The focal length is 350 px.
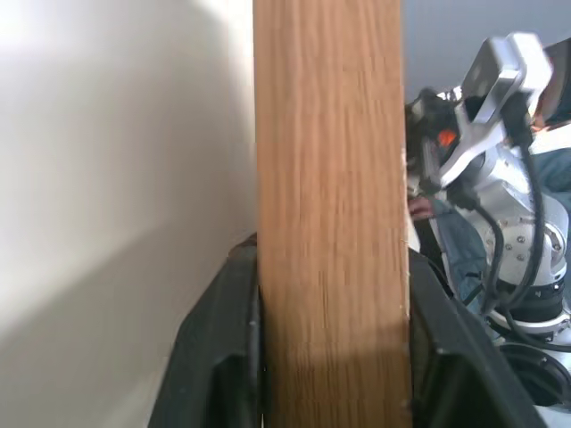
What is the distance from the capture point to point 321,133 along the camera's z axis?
0.066 metres

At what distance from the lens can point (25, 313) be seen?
3.27 inches

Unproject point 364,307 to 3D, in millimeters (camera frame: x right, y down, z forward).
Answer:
(15, 17, 64)

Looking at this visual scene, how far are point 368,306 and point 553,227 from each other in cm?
29.3

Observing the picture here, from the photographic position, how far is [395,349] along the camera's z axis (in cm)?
6.4

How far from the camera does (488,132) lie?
20.9cm

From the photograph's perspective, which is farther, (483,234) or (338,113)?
(483,234)

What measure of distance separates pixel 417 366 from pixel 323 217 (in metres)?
0.031

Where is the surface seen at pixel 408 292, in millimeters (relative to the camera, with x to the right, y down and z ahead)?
(23, 14, 65)

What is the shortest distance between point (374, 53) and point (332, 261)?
4.0cm

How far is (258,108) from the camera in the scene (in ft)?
0.224

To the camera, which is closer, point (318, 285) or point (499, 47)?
point (318, 285)

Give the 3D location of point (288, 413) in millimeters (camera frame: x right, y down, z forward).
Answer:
(1, 37, 66)

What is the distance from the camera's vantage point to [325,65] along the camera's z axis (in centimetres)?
6.6

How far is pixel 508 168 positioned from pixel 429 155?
7.2 centimetres

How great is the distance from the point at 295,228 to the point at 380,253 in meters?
0.016

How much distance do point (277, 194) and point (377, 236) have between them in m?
0.020

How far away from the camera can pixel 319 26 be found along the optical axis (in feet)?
0.216

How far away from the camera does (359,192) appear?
0.065 metres

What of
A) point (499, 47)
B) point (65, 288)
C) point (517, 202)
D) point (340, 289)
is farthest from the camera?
point (517, 202)

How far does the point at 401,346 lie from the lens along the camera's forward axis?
6.4cm

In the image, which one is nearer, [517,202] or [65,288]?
[65,288]

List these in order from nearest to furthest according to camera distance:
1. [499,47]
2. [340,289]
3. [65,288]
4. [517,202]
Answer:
[340,289], [65,288], [499,47], [517,202]
